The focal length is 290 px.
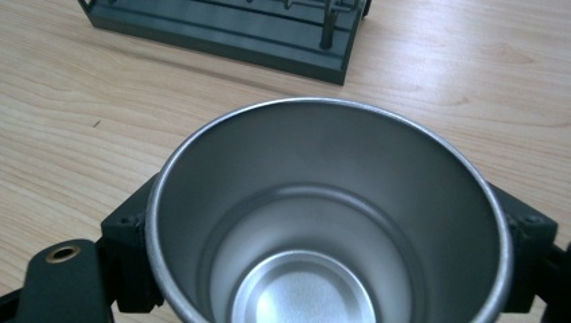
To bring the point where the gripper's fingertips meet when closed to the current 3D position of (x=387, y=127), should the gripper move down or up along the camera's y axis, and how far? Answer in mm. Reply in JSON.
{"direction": "up", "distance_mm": 17}

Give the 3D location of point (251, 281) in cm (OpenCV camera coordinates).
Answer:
(-1.2, 4.5, 10.8)

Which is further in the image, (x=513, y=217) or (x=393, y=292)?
(x=393, y=292)

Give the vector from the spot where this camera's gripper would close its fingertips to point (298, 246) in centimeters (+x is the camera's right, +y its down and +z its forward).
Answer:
(-0.4, 2.7, 0.2)

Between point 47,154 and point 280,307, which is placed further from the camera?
point 47,154

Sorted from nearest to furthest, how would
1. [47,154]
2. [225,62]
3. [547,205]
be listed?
[547,205] < [47,154] < [225,62]

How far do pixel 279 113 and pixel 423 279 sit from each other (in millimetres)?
64

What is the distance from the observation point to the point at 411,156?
87 millimetres

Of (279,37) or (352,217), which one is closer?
(352,217)

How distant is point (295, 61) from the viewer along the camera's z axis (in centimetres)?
21.4

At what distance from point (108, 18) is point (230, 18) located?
10.9cm

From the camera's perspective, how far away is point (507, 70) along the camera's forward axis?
22.4cm

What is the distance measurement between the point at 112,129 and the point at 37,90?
0.08 meters

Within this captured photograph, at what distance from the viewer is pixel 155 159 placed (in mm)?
184

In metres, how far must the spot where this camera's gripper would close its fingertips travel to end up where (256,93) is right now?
0.12

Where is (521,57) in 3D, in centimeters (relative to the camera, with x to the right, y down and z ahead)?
(18.9, -8.3, 23.2)

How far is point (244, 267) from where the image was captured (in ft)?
0.35

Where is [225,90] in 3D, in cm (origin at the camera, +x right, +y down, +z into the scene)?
(-4.4, -5.2, 21.5)

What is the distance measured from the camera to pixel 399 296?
0.09m

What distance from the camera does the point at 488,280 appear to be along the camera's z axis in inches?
2.38

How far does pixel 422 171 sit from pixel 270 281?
0.07 meters

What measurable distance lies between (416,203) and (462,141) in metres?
0.13

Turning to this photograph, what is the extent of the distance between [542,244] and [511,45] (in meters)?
0.25

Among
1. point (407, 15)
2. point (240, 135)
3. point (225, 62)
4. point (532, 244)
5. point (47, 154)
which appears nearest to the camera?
point (532, 244)

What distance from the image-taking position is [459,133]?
0.630 feet

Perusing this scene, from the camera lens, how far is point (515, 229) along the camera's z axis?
0.216 ft

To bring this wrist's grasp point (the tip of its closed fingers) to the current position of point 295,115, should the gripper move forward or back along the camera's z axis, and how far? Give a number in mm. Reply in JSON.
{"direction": "back", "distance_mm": 20}
